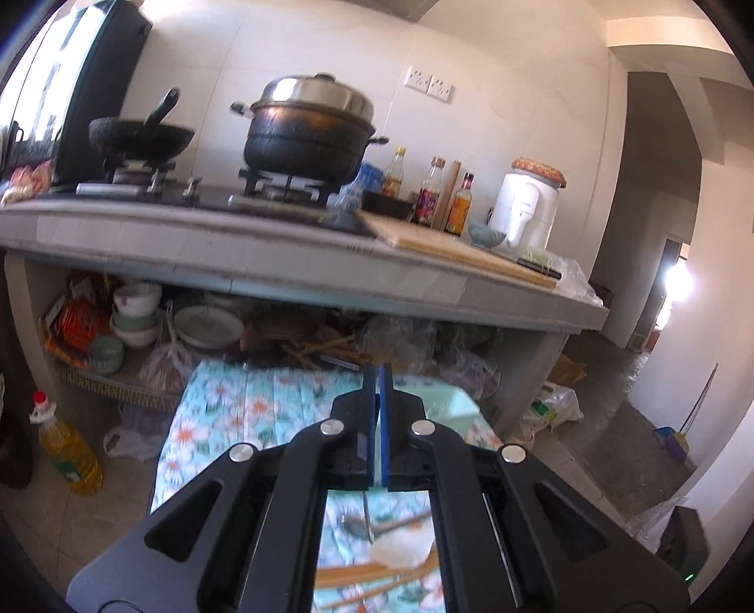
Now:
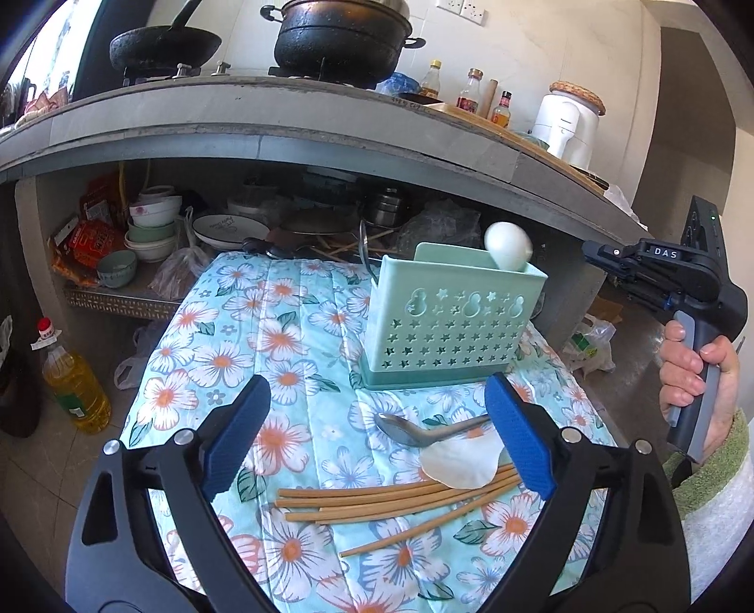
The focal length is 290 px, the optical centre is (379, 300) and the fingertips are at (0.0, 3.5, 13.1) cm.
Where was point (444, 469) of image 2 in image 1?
[388, 554]
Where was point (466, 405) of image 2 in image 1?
[409, 504]
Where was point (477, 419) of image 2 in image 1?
[417, 515]
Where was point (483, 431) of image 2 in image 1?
[421, 524]
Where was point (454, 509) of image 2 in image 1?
[397, 579]
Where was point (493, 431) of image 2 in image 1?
[429, 524]
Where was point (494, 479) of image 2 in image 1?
[427, 561]
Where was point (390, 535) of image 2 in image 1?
[351, 597]
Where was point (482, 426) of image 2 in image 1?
[421, 520]
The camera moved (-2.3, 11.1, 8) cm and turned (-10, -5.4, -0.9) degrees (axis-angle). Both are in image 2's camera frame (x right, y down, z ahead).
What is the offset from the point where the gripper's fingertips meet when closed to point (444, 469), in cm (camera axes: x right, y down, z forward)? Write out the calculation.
Same point in image 1: (388, 554)
Lens distortion: too large to triangulate
Depth by eye ≈ 21.7 cm
Right of the camera ≈ 5.7 cm
Down from the camera ≈ 14.7 cm
From the fingertips = (right, down, depth) - fingertips = (5.7, 14.7, 21.7) - (0.0, 3.5, 13.1) = (5.7, 11.2, 8.6) cm
Would the fingertips close on that exact spot? no
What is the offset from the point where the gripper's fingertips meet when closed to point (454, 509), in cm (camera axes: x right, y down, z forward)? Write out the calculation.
Same point in image 1: (397, 579)
Lens distortion: too large to triangulate
Depth by eye ≈ 18.9 cm
Right of the camera ≈ 6.3 cm
Down from the camera ≈ 17.4 cm
From the fingertips = (right, down, depth) - fingertips = (6.3, 17.4, 18.9) - (0.0, 3.5, 13.1) = (6.3, 13.9, 5.8) cm
Would the fingertips close on that exact spot? no
